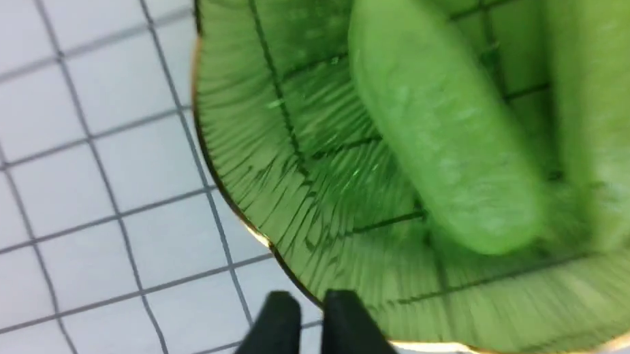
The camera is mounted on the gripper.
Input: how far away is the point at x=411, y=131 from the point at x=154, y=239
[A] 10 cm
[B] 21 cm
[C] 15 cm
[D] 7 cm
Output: C
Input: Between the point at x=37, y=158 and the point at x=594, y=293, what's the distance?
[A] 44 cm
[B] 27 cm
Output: B
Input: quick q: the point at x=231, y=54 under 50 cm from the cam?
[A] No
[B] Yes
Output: B
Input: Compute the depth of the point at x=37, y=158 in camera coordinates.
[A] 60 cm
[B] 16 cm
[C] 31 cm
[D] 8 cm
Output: C
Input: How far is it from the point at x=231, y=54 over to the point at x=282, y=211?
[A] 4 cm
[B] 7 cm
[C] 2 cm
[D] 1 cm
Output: B
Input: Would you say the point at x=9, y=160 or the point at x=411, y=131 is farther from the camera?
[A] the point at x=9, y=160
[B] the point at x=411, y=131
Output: A
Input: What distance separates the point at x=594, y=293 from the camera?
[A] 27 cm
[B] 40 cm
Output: A
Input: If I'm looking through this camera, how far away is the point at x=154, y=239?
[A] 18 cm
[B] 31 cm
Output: B
